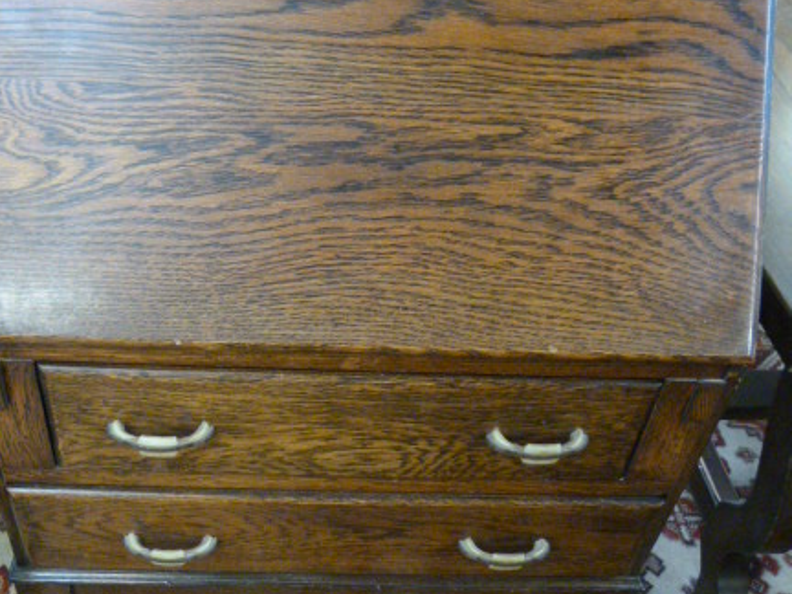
- which nearer the wooden cabinet or the lower drawer at (x=329, y=532): the wooden cabinet
- depth reading for the spot at (x=532, y=363): 107 centimeters
- the spot at (x=734, y=103) camera distance: 110 centimeters
